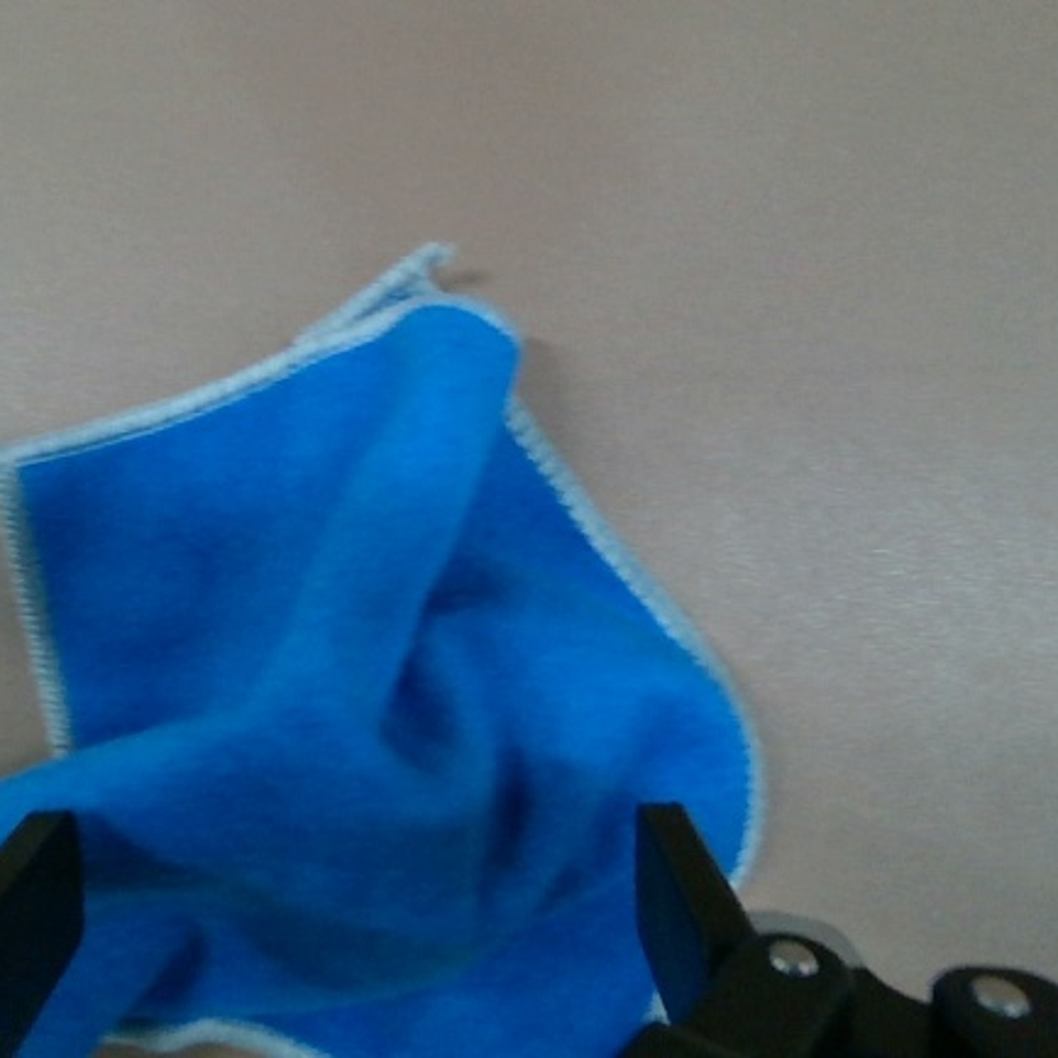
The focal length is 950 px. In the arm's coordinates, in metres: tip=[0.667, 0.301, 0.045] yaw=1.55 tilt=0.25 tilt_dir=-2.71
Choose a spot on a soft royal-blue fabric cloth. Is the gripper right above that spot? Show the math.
Soft royal-blue fabric cloth: pixel (365, 680)
Where the gripper would land: (361, 819)
Error right in the picture ~ 0.002 m
Error up in the picture ~ 0.024 m
Picture right, in the arm's axes = (cos(yaw), sin(yaw)) = (cos(1.55), sin(1.55)) = (0.021, 1.000)
Picture up, in the arm's axes = (-sin(yaw), cos(yaw)) = (-1.000, 0.021)
Move = error right * picture right + error up * picture up = 0.002 * (0.021, 1.000) + 0.024 * (-1.000, 0.021) = (-0.024, 0.003) m
New position = tip + move = (0.667, 0.301) + (-0.024, 0.003) = (0.643, 0.304) m
Length of the move = sqrt((-0.024)**2 + 0.003**2) = 0.024 m
Lined up (within 0.02 m)? 0.024 >= 0.02, so no
